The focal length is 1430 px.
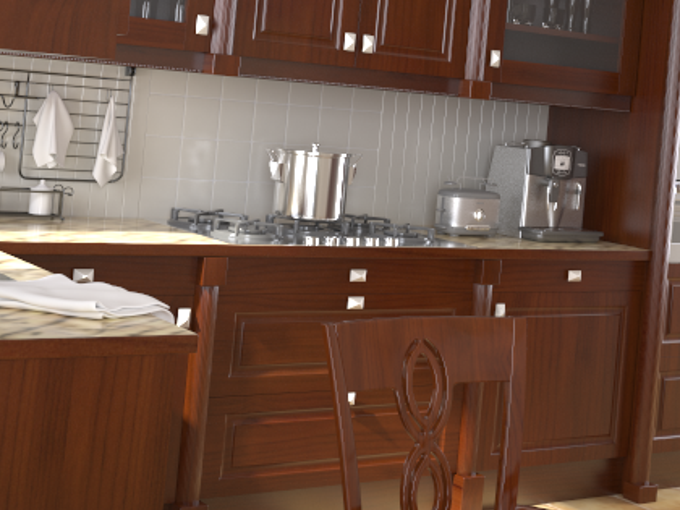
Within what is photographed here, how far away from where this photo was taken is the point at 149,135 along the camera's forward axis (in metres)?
4.35

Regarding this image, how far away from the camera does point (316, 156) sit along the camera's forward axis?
165 inches

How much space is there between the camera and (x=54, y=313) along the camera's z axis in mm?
2560

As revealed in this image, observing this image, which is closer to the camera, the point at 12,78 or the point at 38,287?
the point at 38,287

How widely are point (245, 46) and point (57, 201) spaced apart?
0.74 m

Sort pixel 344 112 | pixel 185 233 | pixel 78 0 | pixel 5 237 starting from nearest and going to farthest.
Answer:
pixel 78 0 → pixel 5 237 → pixel 185 233 → pixel 344 112

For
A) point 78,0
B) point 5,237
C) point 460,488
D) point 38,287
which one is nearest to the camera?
point 78,0

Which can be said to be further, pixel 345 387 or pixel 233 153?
pixel 233 153

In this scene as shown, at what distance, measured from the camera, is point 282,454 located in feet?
13.3

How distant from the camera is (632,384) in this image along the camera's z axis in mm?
4690

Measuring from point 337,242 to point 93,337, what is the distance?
5.71 ft

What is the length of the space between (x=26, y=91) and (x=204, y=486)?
120 cm

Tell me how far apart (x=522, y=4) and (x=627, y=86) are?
1.70 feet

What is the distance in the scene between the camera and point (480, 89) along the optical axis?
4310 mm

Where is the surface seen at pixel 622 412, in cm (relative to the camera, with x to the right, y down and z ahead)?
(92, 51, 468)

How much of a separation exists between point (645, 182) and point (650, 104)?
10.2 inches

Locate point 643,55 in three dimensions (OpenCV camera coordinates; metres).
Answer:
(1.01, -0.66, 4.66)

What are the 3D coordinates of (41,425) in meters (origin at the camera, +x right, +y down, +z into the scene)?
(-0.46, 0.26, 2.36)

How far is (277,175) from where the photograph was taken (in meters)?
4.25

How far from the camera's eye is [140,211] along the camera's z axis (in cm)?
436

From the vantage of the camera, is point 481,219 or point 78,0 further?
point 481,219

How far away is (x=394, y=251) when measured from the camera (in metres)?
4.10

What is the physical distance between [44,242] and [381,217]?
1.28 metres
